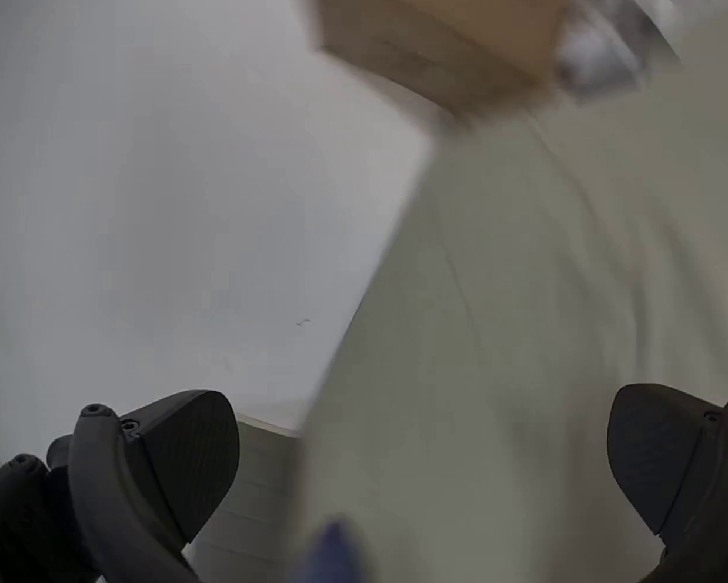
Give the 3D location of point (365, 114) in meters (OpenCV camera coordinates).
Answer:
(-0.009, -0.579, 0.999)

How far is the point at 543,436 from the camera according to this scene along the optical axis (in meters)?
0.331

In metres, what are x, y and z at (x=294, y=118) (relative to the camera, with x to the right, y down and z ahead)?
(-0.246, -0.554, 0.989)

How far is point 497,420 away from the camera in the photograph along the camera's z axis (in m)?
0.409

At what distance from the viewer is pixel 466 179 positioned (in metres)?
0.783

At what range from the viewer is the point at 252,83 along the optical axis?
926 millimetres

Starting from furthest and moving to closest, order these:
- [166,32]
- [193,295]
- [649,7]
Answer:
[193,295] > [166,32] > [649,7]

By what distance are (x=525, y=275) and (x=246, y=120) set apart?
983 millimetres

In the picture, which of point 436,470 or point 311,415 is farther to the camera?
point 311,415

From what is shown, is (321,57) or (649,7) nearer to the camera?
(649,7)

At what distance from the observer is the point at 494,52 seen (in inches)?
16.61

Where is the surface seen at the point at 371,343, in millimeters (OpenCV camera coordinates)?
(19, 154, 983)

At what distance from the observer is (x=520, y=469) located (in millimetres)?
338

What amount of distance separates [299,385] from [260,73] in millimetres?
1213

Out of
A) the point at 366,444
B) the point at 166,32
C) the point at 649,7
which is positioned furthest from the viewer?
the point at 166,32

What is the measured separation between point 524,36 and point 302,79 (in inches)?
30.01

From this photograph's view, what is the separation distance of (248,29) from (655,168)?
3.887 ft

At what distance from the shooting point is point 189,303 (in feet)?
4.042

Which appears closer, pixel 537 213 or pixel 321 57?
pixel 537 213

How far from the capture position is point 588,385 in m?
0.301

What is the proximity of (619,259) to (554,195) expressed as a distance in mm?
179

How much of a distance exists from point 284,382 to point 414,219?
88.4 centimetres

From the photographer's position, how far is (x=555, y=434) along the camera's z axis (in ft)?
1.035
